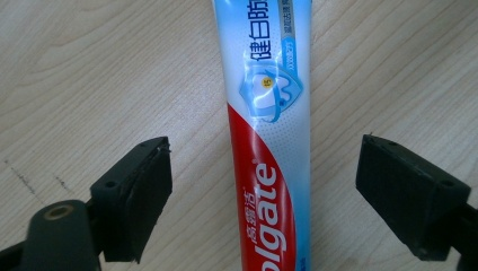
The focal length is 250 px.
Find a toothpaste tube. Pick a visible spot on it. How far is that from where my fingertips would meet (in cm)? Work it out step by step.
Where the fingertips would meet: at (259, 151), depth: about 11.4 cm
Toothpaste tube: at (263, 25), depth: about 12.2 cm
Forward = object depth - fingertip depth = 12.2 - 11.4 = 0.8 cm
Right of the fingertips: about 0.2 cm
Down from the fingertips: about -6.3 cm
Total distance = sqrt(forward^2 + right^2 + down^2) = sqrt(0.8^2 + 0.2^2 + (-6.3)^2) = 6.4 cm
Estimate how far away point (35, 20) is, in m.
0.152
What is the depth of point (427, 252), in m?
0.068
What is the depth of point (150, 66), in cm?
14.9
